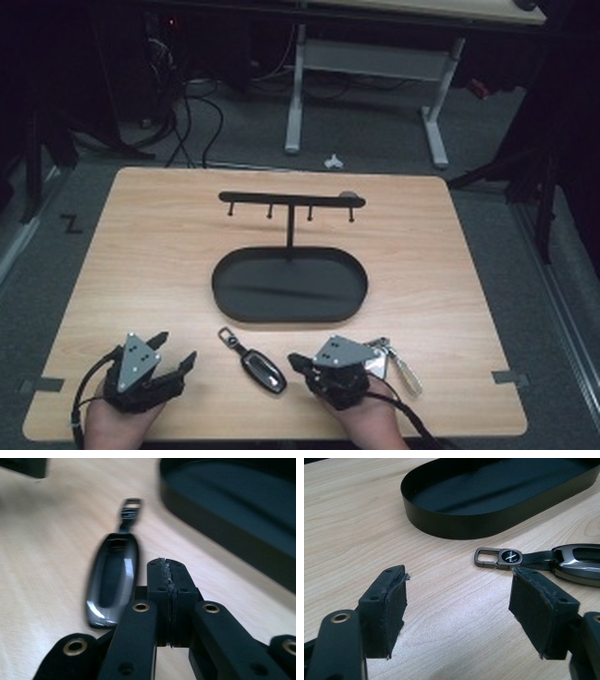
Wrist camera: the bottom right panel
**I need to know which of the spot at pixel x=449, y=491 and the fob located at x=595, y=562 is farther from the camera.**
the spot at pixel x=449, y=491

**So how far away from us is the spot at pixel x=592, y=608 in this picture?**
around 158 millimeters

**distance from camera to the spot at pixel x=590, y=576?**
around 164 millimeters

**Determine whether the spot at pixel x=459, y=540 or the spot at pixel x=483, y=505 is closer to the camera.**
the spot at pixel x=459, y=540

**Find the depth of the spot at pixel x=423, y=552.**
around 206 millimeters

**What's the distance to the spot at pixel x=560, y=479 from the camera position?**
around 294 millimeters

